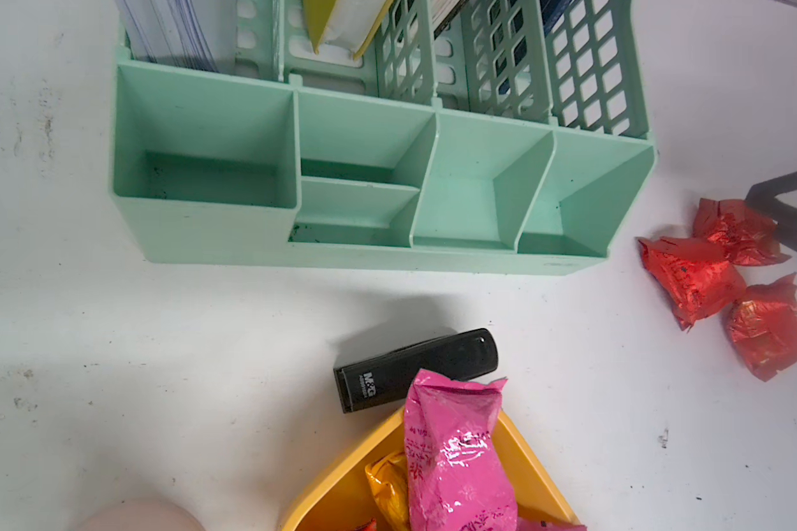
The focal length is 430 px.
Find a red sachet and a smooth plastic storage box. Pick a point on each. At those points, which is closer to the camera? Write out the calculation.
Red sachet: at (766, 329), depth: about 38.0 cm
Smooth plastic storage box: at (464, 152), depth: about 28.3 cm
Compare the depths: 28.3 < 38.0
Answer: smooth plastic storage box
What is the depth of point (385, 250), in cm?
27.4
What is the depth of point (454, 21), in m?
0.366
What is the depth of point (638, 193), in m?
0.300
